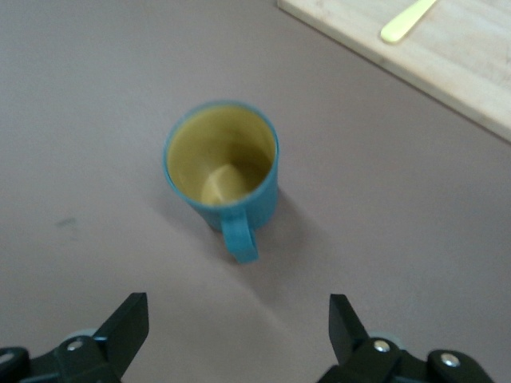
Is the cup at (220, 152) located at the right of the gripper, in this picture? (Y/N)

N

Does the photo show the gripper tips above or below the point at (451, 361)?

above

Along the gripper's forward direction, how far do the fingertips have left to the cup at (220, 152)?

4.9 in

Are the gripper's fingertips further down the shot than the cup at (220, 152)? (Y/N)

Y

